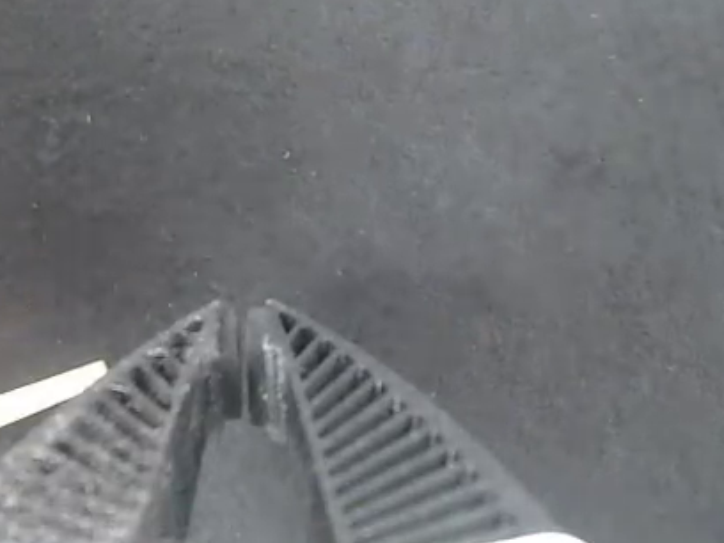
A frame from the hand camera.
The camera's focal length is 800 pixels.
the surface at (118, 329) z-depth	15.4 cm
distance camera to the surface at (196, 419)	11.1 cm
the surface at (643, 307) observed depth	17.1 cm
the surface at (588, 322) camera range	16.9 cm
